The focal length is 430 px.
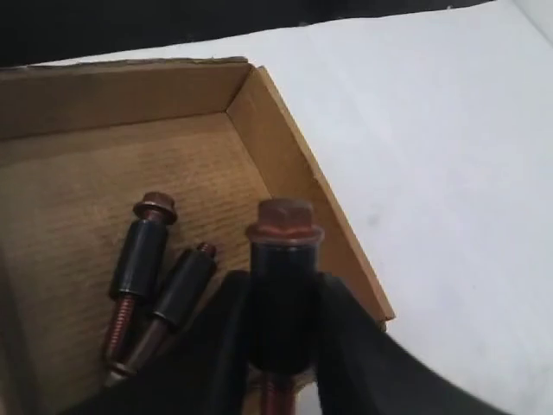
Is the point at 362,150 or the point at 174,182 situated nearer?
the point at 174,182

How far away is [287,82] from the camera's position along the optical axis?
0.31 metres

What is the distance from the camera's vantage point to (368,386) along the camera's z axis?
0.217ft

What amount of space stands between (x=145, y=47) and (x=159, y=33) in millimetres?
18

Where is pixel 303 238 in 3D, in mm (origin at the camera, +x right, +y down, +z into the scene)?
(6, 12, 105)

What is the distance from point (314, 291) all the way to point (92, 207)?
5.49 inches

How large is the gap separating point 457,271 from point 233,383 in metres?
0.24

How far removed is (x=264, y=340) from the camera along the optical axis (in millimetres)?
106

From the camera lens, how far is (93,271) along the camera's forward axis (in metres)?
0.19

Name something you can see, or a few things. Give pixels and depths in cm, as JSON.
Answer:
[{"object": "cardboard box", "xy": [79, 181], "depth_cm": 20.9}]

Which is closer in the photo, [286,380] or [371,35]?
[286,380]

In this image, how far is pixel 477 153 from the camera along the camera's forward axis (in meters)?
0.37

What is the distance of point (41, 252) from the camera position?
0.19 meters

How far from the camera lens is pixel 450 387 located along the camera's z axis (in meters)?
0.07

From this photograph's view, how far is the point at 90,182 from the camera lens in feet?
0.69

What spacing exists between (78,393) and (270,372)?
10.4 cm

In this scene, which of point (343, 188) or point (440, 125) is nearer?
point (343, 188)

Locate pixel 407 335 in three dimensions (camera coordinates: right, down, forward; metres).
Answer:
(0.075, 0.084, 0.246)
